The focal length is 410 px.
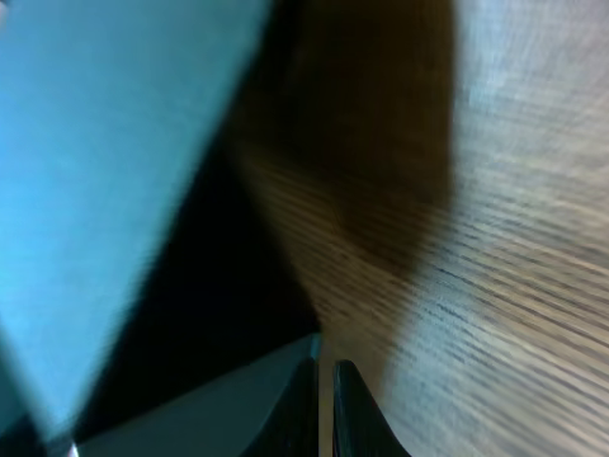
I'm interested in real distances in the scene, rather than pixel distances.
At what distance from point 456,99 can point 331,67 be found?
41 millimetres

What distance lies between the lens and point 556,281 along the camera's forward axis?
0.088 metres

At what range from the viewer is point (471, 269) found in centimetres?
10.2

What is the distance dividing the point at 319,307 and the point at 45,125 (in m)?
0.100

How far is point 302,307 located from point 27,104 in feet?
0.354

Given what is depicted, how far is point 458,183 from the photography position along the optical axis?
0.100 metres

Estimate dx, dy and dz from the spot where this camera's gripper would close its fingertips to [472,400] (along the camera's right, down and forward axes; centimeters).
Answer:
(4.0, 1.2, 1.3)

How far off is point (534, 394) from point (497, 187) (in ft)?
0.167

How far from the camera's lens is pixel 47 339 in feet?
0.318

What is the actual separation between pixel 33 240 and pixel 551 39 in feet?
0.428

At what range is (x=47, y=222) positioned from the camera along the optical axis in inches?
4.25

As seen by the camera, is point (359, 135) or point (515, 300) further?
point (359, 135)

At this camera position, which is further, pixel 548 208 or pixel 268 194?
pixel 268 194

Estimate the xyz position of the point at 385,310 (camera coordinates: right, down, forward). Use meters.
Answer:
(0.025, 0.025, 0.123)

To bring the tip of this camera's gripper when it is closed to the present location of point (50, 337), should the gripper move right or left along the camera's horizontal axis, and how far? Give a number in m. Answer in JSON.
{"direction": "left", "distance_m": 0.063}

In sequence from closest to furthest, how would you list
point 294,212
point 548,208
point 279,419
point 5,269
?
point 279,419 < point 548,208 < point 5,269 < point 294,212

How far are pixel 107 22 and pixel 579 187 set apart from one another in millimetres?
122

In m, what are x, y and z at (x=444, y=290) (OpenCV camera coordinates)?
(0.038, 0.016, 0.108)

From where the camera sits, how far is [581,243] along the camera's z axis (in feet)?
0.273

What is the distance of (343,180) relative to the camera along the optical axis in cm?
12.6

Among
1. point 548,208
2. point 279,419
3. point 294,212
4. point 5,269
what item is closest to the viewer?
point 279,419

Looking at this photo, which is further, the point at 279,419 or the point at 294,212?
the point at 294,212

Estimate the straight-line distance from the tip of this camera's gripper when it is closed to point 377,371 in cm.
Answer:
4.1

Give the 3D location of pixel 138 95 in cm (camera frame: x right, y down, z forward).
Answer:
(-3.8, -3.1, 9.7)

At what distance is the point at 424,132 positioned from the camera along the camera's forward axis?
104 millimetres

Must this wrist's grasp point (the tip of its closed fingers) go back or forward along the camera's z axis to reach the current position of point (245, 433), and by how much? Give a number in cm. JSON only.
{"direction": "forward", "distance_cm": 3.5}

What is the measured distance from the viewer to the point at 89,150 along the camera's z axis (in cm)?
10.5
